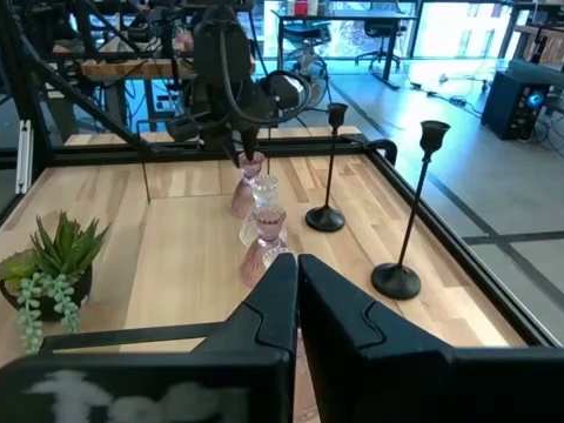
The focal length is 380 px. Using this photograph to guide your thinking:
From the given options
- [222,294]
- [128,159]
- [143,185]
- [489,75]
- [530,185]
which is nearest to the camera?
[222,294]

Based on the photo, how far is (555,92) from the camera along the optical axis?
338.9cm

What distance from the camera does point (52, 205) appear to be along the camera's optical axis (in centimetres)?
68.2

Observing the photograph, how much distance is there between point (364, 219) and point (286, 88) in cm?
28.4

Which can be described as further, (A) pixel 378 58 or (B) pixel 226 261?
(A) pixel 378 58

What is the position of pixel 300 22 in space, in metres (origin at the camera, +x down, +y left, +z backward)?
(-1.823, -0.172, -3.704)

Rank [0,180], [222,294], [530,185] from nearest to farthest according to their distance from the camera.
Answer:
[222,294] < [0,180] < [530,185]

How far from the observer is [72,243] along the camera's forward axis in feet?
1.431

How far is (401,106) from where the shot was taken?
13.013ft

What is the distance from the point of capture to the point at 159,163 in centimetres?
84.1

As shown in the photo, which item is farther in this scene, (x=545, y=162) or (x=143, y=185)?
(x=545, y=162)

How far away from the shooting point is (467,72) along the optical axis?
4.589 metres

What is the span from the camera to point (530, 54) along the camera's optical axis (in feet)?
11.863

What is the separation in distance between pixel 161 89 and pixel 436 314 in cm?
167.2

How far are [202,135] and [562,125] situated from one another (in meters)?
4.251

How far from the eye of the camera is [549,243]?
210.9cm

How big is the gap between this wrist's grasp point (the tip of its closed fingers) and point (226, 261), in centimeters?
41.1

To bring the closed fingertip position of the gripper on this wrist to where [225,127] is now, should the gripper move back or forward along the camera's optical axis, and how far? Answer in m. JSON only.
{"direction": "forward", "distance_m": 0.386}

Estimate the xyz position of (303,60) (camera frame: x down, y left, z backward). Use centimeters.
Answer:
(-138.2, -19.5, -351.7)

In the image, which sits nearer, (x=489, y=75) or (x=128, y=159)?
(x=128, y=159)

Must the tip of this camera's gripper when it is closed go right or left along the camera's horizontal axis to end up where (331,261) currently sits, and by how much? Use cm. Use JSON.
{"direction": "right", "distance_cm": 6.9}

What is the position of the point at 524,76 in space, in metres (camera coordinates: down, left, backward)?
(-1.091, -1.964, -3.167)

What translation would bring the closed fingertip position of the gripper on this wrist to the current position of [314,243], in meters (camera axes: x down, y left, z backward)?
(0.033, -0.045, -0.513)

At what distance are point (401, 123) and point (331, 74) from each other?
5.639ft

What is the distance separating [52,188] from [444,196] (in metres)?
2.306

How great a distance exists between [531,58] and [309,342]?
439.9cm

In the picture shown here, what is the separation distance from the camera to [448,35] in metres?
4.721
